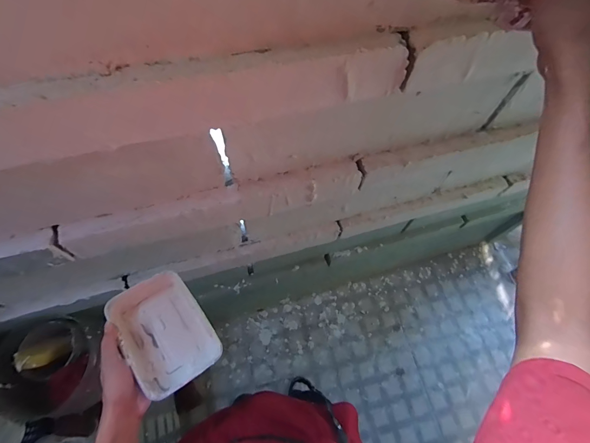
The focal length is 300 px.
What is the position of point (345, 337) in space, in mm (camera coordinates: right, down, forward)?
(254, 582, 1517)

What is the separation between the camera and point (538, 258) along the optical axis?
305mm

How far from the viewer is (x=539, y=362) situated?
0.25 m

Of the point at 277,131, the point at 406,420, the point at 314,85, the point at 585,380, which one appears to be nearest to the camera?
the point at 585,380

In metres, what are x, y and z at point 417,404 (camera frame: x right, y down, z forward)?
(0.559, 0.837, 1.385)

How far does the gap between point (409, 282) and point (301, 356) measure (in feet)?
2.35

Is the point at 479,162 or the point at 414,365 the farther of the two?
the point at 414,365

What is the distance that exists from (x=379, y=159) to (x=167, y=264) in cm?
60.9

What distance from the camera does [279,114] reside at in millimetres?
437

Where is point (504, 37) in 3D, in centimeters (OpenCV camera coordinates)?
(30.9, -27.0, 44.5)

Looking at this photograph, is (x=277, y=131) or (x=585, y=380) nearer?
(x=585, y=380)

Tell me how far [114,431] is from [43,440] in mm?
654

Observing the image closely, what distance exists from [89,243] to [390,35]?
2.044 ft

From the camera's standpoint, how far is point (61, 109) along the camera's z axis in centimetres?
34.2

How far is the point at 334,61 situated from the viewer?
0.39 metres

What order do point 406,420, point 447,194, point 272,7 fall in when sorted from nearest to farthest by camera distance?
1. point 272,7
2. point 447,194
3. point 406,420

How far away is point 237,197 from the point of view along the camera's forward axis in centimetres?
61.3

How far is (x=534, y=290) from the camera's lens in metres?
0.30

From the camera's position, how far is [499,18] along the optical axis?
34.0 cm

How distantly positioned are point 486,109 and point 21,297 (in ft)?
3.89

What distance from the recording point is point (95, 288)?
802 millimetres

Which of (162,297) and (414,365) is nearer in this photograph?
(162,297)

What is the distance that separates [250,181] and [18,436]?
813mm
